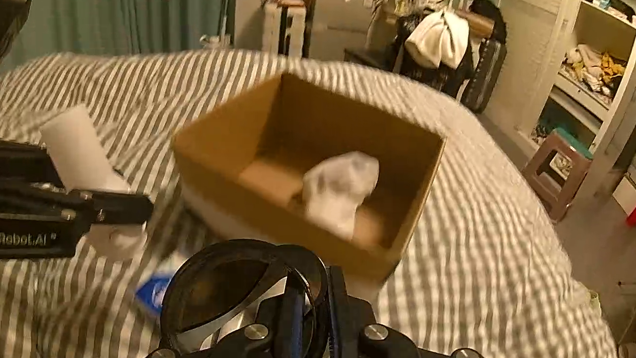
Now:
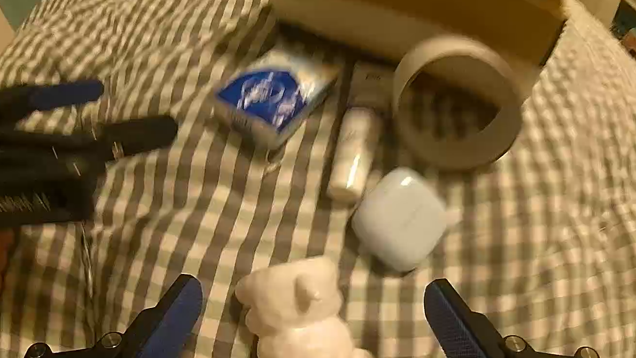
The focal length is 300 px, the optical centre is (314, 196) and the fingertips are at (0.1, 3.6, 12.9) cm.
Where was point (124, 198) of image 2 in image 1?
[72, 346]
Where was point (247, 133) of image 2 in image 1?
[156, 323]
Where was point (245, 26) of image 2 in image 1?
[161, 205]
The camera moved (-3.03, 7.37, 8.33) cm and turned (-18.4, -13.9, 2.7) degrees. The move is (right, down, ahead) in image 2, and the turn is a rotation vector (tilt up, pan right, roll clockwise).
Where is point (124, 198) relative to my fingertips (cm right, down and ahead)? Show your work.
Same point in image 1: (72, 346)
Lens distortion: too large to triangulate
Depth by eye ~ 17.9 cm
Right of the camera ~ -13.3 cm
Down from the camera ~ 0.2 cm
Offset = (right, down, depth) - fingertips = (-13.3, 0.2, 17.9) - (0.1, 3.6, 12.9) = (-13.4, -3.4, 5.0) cm
Is that point where the fingertips would close? no
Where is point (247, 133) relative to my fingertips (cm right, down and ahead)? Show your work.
Same point in image 1: (156, 323)
Lens distortion: too large to triangulate
Depth by eye ~ 17.5 cm
Right of the camera ~ -4.1 cm
Down from the camera ~ -3.8 cm
Offset = (right, down, depth) - fingertips = (-4.1, -3.8, 17.5) - (0.1, 3.6, 12.9) = (-4.2, -7.4, 4.6) cm
Is that point where the fingertips would close? no
